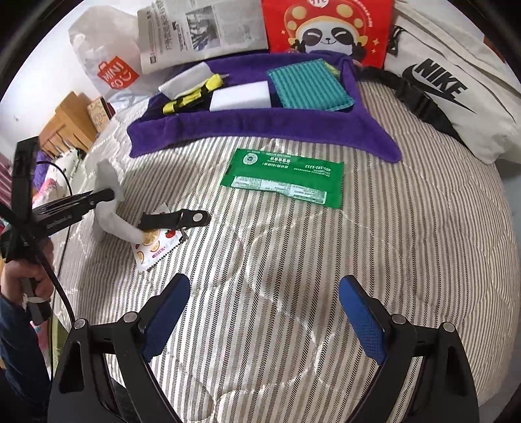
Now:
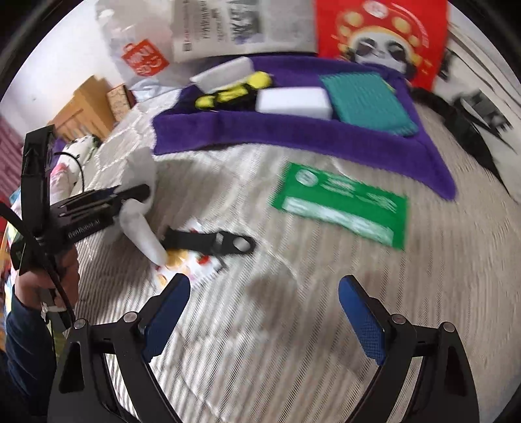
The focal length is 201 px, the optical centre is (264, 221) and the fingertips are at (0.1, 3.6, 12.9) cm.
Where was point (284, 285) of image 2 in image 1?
[231, 245]
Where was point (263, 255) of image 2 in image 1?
[215, 223]
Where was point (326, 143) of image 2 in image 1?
[269, 128]
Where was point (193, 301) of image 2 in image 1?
[162, 266]
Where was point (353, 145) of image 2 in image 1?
[293, 126]
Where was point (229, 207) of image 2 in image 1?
[189, 190]
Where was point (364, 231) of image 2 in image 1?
[301, 196]
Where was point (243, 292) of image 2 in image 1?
[199, 254]
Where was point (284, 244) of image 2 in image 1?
[231, 213]
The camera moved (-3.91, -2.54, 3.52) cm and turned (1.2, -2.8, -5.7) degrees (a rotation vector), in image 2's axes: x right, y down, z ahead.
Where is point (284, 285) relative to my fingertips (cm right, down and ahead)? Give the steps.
In image 1: (231, 245)
Lens distortion: small
Without the rotation = (231, 245) rotated by (-1.2, 2.8, 5.7) degrees = (239, 246)
Parallax in x = 239 - 284 = -45 px
Pixels from centre = 239 - 264 = -25 px
Depth = (focal length * move right - pixels from centre * move ahead) / parallax = (201 * (-3.91) - (-25) * 3.52) / (-45) = (-785.91 - (-88)) / (-45) = -697.91 / (-45) = 15.5 cm
Right of the camera: about 1.6 cm
Down from the camera: about 5.2 cm
Offset = (right, down, depth) - fingertips = (1.6, 5.2, 15.5) - (0.1, 3.6, 12.9) = (1.5, 1.6, 2.6) cm
Between the fingers? no
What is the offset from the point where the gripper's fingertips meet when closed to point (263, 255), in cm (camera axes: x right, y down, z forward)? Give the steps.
In image 1: (215, 223)
Lens distortion: small
Without the rotation = (215, 223) rotated by (-1.2, 2.8, 5.7) degrees = (225, 223)
Parallax in x = 225 - 263 = -38 px
Pixels from centre = 225 - 264 = -39 px
Depth = (focal length * move right - pixels from centre * move ahead) / parallax = (201 * (-3.91) - (-39) * 3.52) / (-38) = (-785.91 - (-137.28)) / (-38) = -648.63 / (-38) = 17.1 cm
Right of the camera = (x - centre x) * depth / focal length = (263 - 264) * 17.1 / 201 = -0.1 cm
Down from the camera = (y - centre y) * depth / focal length = (255 - 221) * 17.1 / 201 = 2.9 cm
Offset = (right, down, depth) - fingertips = (-0.1, 2.9, 17.1) - (0.1, 3.6, 12.9) = (-0.2, -0.7, 4.2) cm
Between the fingers? no
